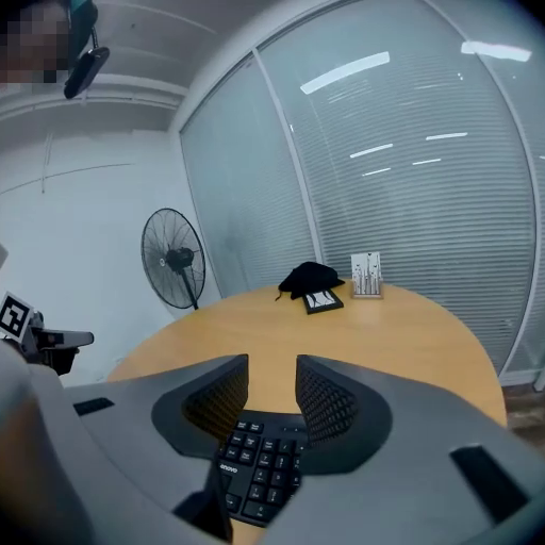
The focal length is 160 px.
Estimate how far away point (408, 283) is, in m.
0.624
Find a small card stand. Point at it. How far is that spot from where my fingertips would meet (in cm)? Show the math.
Where the fingertips would meet: pixel (267, 348), depth: about 10.7 cm
Small card stand: pixel (367, 276), depth: about 46.6 cm
Forward = object depth - fingertip depth = 46.6 - 10.7 = 35.9 cm
Right of the fingertips: about 28.9 cm
Down from the fingertips: about -4.3 cm
Straight-line distance = sqrt(forward^2 + right^2 + down^2) = sqrt(35.9^2 + 28.9^2 + (-4.3)^2) = 46.3 cm
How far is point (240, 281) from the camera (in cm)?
130.5
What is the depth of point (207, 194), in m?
1.218
